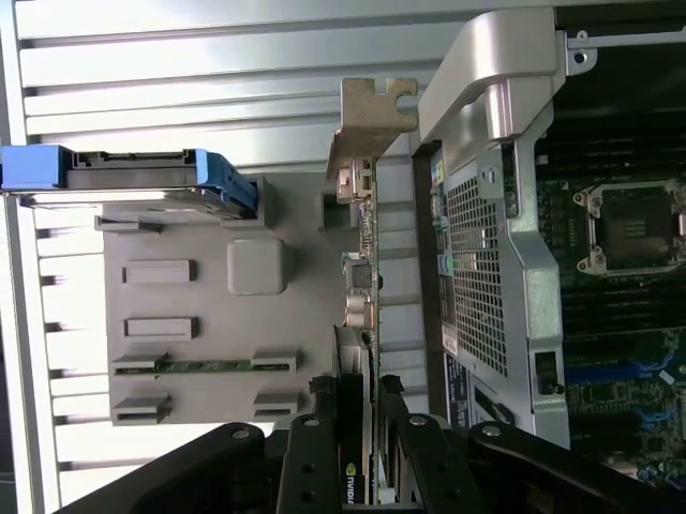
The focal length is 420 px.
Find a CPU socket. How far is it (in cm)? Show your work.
Location: (635, 225)
Edges: (628, 184), (634, 274)
Span in pixels = √((634 - 628)² + (274 - 184)²) = 90 px
Real span ≈ 7.5 cm
Depth = focal length × real span / span in pixels = 420 × 7.5 / 90 = 35.0 cm
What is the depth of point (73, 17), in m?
0.35
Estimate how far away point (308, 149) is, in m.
0.36
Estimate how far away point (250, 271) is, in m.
0.21
